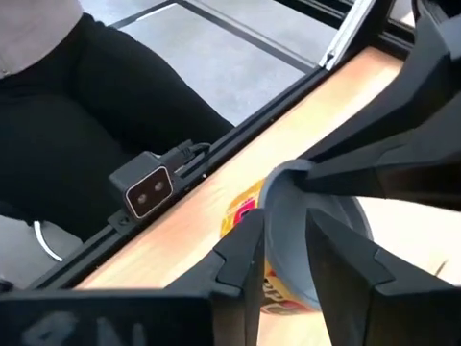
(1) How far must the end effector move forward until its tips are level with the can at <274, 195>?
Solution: About 22mm.
